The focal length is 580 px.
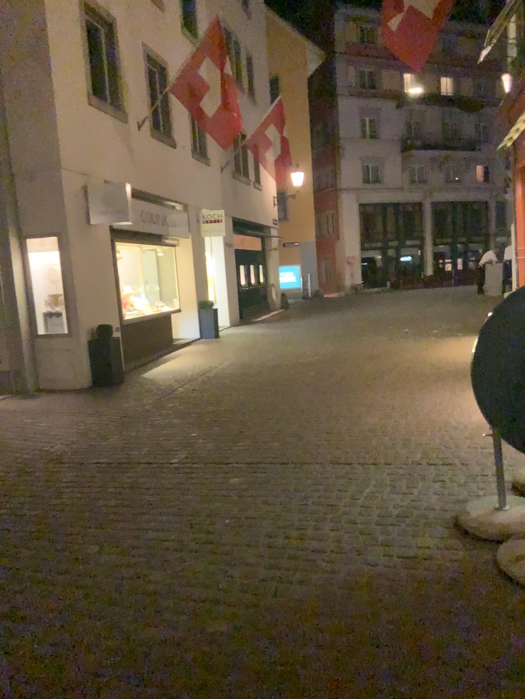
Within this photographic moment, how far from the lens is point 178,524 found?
11.9ft

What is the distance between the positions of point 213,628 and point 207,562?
590mm

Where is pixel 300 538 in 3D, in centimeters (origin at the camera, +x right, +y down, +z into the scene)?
(22, 110, 325)

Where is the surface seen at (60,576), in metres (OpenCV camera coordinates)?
(-1.10, 1.28, 3.16)

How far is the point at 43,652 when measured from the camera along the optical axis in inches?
98.6

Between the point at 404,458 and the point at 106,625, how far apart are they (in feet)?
7.92

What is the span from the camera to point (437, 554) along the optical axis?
2867 mm

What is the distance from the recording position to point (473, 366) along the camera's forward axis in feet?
10.0

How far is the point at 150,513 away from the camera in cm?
387

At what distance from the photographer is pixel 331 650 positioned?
7.47 feet

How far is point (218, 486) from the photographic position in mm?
4234

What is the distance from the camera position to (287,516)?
3566 mm

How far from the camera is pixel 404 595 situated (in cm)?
256

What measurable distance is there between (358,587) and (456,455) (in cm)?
176

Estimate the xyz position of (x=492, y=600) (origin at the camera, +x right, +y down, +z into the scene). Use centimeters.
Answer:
(98, 110, 246)
